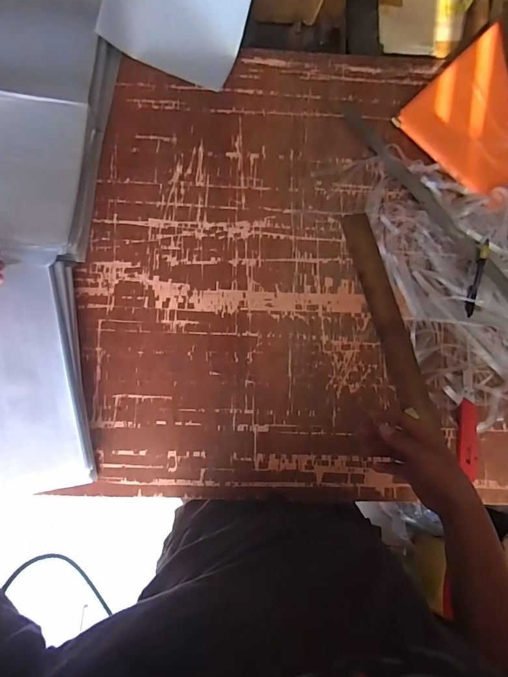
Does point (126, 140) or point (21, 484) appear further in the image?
point (126, 140)

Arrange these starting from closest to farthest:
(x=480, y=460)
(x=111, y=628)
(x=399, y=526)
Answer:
(x=111, y=628) → (x=480, y=460) → (x=399, y=526)

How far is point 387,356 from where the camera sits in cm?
65.5

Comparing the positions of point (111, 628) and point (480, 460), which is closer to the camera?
point (111, 628)

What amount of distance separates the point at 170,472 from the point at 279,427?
0.188m

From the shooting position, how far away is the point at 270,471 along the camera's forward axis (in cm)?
61.4

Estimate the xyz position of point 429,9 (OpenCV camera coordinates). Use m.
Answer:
(0.331, -0.617, 0.804)

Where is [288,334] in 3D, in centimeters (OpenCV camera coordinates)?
(5.6, -0.3, 65.4)

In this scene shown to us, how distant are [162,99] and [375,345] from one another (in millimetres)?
567

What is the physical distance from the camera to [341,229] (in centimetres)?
69.5

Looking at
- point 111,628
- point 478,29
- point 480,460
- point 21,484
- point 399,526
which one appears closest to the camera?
point 111,628

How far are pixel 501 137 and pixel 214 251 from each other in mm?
532

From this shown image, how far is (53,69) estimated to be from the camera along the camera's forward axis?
0.697 metres

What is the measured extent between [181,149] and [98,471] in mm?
557

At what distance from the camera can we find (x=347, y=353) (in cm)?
65.4

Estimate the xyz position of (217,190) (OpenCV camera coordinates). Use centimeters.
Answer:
(-6.4, -25.1, 69.5)

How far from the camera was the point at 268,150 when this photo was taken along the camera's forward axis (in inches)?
28.06

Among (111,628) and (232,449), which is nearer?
(111,628)

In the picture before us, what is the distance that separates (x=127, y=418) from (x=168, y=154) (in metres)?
0.454

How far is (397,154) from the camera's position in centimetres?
70.4

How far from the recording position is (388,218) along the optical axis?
685mm

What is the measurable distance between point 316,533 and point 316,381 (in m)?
0.280

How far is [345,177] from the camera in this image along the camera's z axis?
71.2cm
